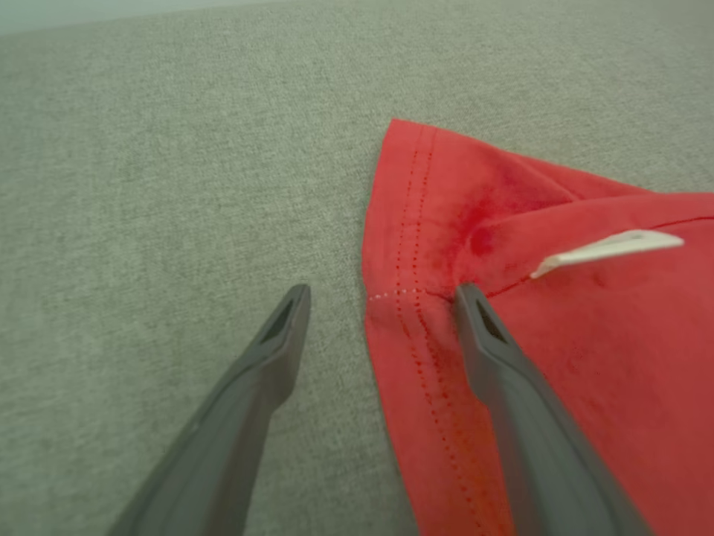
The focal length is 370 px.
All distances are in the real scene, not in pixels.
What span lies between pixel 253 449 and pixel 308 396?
24 millimetres

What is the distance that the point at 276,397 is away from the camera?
0.268 ft

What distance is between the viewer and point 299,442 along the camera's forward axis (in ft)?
0.292

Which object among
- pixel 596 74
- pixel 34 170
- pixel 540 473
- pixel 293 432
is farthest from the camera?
pixel 596 74

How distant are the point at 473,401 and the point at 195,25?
0.650 ft

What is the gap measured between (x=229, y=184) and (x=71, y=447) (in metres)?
0.081

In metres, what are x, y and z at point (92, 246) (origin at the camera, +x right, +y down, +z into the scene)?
(-0.078, -0.006, 0.109)

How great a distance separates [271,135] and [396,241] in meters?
0.063

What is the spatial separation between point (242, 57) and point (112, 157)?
70 millimetres

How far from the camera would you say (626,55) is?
18.1cm

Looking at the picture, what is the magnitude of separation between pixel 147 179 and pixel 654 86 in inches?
9.09

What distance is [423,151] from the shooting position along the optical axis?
12.4 cm

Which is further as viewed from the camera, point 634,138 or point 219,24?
point 219,24

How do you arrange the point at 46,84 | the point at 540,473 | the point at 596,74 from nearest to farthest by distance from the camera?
1. the point at 540,473
2. the point at 46,84
3. the point at 596,74

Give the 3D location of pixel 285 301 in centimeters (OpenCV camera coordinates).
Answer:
(-1.9, 0.9, 9.8)

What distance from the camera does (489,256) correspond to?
0.115m

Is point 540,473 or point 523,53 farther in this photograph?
point 523,53

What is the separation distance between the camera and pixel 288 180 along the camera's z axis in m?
0.123

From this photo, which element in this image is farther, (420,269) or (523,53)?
(523,53)

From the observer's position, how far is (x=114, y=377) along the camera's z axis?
0.093 metres

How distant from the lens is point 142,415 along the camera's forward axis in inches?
3.54

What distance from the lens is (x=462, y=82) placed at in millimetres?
156

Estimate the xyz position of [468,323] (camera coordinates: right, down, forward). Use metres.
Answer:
(0.028, 0.014, 0.091)
